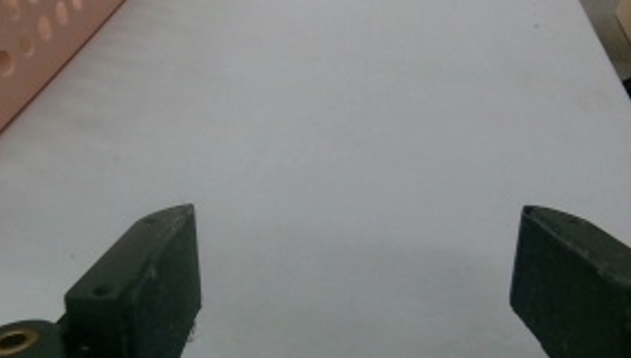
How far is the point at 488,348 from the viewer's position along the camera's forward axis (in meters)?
0.130

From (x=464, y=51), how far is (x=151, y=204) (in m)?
0.174

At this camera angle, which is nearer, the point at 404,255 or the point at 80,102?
the point at 404,255

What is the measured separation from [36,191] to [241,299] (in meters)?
0.089

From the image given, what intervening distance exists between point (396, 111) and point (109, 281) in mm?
161

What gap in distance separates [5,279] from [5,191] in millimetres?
41

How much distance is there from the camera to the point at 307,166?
18.2 cm

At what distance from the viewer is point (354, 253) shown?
6.03 inches

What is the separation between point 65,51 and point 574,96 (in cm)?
23.7

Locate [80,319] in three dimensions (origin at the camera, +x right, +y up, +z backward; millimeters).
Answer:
(-32, -19, -65)

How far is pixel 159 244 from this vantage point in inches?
3.15

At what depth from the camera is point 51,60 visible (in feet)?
0.714

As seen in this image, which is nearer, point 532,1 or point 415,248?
point 415,248

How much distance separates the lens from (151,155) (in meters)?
0.186

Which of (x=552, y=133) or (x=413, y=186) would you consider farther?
(x=552, y=133)

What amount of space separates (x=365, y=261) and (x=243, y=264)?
38mm

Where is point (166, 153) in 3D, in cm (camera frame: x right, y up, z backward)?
(-5.7, 1.0, -18.7)

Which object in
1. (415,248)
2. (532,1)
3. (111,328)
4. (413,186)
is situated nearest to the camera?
(111,328)

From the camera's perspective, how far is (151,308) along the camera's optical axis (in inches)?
2.83

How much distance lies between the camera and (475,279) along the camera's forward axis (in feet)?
0.481

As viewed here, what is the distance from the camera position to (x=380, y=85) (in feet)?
0.739

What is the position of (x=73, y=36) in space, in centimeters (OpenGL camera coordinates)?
(-11.5, 6.8, -23.4)

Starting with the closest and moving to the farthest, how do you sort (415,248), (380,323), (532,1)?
1. (380,323)
2. (415,248)
3. (532,1)
